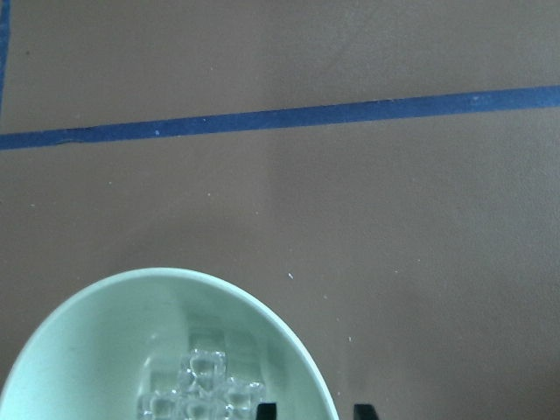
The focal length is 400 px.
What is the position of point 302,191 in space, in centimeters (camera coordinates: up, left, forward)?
(0.9, -1.1, 20.3)

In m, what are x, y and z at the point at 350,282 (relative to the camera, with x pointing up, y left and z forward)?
(-0.035, -0.033, 0.192)

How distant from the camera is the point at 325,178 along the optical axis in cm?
20.2

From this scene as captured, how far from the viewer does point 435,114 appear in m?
0.195

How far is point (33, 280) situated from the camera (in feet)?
0.744

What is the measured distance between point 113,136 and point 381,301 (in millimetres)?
170

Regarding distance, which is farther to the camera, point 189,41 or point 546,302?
point 189,41

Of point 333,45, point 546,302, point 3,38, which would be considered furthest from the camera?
point 3,38

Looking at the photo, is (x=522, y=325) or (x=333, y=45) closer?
(x=522, y=325)

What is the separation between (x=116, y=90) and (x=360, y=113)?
14.0cm

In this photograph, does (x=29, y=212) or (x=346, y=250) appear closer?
(x=346, y=250)

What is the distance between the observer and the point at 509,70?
0.191 meters

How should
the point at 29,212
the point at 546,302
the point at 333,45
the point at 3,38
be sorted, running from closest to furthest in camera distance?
the point at 546,302, the point at 333,45, the point at 29,212, the point at 3,38

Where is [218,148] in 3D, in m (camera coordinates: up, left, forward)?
(0.032, 0.034, 0.216)

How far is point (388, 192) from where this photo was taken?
194 mm

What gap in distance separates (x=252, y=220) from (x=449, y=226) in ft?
0.309

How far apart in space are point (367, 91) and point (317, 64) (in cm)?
3.1

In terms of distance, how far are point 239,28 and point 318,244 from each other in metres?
0.128

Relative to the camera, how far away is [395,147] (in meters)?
0.197

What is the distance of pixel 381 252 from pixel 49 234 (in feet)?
0.600

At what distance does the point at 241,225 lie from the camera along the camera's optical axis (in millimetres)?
207

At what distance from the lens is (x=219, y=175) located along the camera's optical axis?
21.3 cm

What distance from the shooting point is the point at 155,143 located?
22.4 centimetres
